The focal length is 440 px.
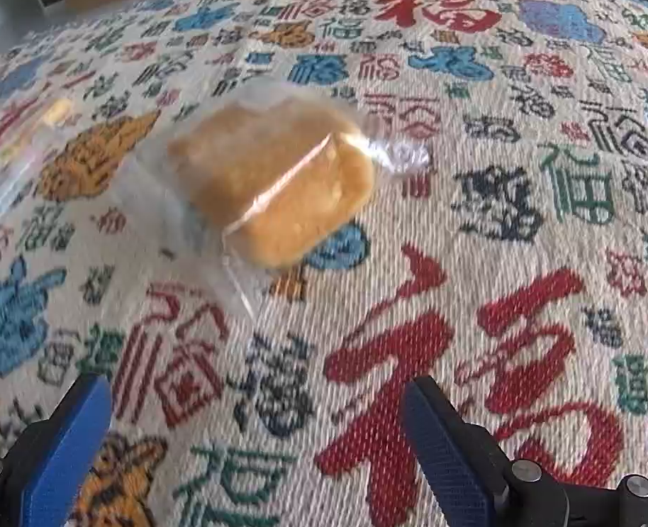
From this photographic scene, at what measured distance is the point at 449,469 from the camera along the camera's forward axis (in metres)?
0.08

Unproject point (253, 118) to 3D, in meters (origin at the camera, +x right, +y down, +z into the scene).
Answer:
(-0.029, -0.062, 0.180)

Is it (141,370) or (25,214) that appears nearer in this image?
(141,370)

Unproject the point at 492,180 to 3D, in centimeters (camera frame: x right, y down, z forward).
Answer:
(8.6, -4.1, 20.6)

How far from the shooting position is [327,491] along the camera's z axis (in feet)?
0.44

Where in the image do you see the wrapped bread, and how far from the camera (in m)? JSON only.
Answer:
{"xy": [269, 186], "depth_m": 0.157}

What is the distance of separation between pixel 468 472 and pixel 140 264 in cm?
18.0

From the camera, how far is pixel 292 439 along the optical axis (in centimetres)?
14.7

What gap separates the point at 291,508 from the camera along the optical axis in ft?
0.43

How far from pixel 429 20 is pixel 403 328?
0.29 m

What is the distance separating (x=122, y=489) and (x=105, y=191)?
0.18 meters

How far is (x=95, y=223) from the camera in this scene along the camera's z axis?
228 mm

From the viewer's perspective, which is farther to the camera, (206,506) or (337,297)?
(337,297)

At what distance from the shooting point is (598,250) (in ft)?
0.58

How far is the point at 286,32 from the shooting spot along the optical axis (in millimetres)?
340

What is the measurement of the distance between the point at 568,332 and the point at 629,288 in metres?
0.04

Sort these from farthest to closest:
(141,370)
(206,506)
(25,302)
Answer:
(25,302), (141,370), (206,506)

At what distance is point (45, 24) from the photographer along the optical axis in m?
2.30
